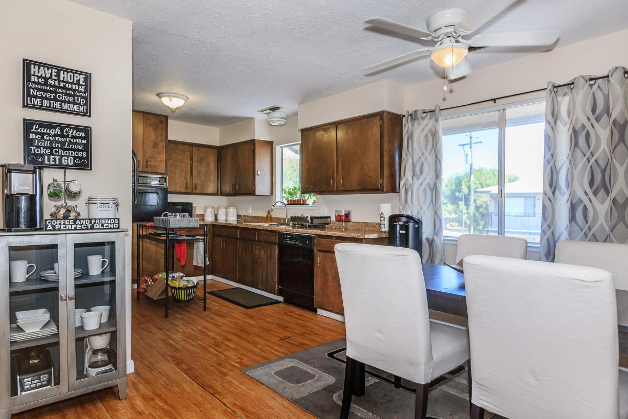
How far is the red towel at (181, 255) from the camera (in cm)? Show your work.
Edge pixels: (181, 240), (182, 266)
Actual size ≈ 29.7 cm
Size in the image = √((182 − 181)² + (266 − 240)²) = 26 px
Focal length ≈ 380 px
Depth = focal length × actual size ÷ size in the image = 380 × 29.7 ÷ 26 = 434.1 cm
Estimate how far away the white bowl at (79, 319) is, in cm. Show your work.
Edge pixels: (80, 308), (80, 326)
Actual size ≈ 10.8 cm
Size in the image = 326 − 308 = 18 px
Depth = focal length × actual size ÷ size in the image = 380 × 10.8 ÷ 18 = 228.0 cm
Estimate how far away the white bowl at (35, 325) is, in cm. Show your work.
Edge pixels: (16, 322), (50, 319)
Actual size ≈ 18.4 cm
Size in the image = √((50 − 16)² + (322 − 319)²) = 34 px
Depth = focal length × actual size ÷ size in the image = 380 × 18.4 ÷ 34 = 205.6 cm
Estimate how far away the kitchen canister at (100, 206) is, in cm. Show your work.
Edge pixels: (85, 205), (119, 205)
Actual size ≈ 21.5 cm
Size in the image = 119 − 85 = 34 px
Depth = focal length × actual size ÷ size in the image = 380 × 21.5 ÷ 34 = 240.3 cm
